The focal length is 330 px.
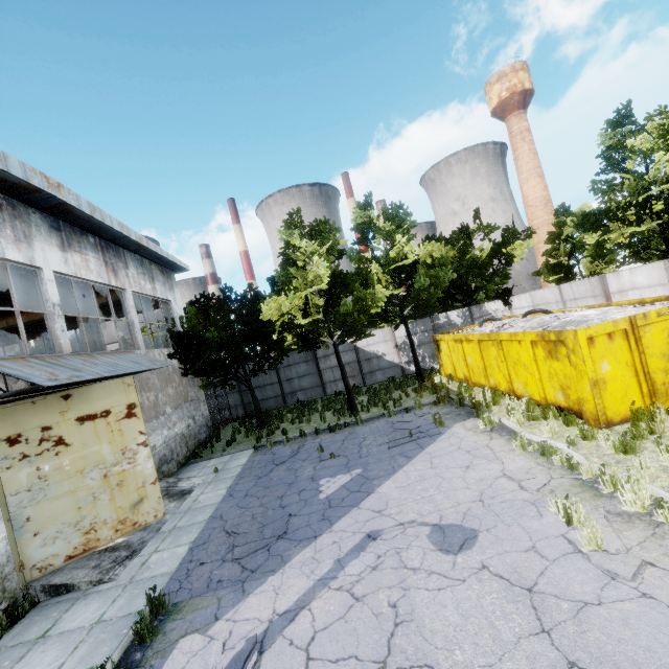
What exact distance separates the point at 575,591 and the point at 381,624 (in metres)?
2.57

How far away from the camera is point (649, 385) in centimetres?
850

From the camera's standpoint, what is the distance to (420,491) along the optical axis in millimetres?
7734

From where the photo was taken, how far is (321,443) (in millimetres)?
13219

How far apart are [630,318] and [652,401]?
86.3 inches

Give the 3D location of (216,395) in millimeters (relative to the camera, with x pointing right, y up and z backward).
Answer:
(-8322, -4328, -23672)

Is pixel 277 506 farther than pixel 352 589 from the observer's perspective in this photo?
Yes

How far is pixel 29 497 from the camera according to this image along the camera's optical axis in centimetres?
743

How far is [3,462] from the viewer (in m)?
7.28

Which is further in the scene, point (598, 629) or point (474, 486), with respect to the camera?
point (474, 486)

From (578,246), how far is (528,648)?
25.5 meters

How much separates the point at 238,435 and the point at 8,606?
469 inches

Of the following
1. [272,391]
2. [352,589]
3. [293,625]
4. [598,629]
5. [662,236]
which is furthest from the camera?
[272,391]

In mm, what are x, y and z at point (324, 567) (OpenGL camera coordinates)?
(-178, -4166, -5992)

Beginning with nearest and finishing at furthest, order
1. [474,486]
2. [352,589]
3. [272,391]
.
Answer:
1. [352,589]
2. [474,486]
3. [272,391]

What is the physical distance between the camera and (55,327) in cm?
983

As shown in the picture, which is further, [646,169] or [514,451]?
[646,169]

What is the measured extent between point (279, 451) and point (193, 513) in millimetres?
4282

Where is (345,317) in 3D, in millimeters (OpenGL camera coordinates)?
(528, 829, -16078)

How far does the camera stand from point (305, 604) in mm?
5234

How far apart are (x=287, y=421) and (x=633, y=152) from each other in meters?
21.3

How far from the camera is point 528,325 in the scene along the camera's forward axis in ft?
41.2

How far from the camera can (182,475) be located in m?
13.7
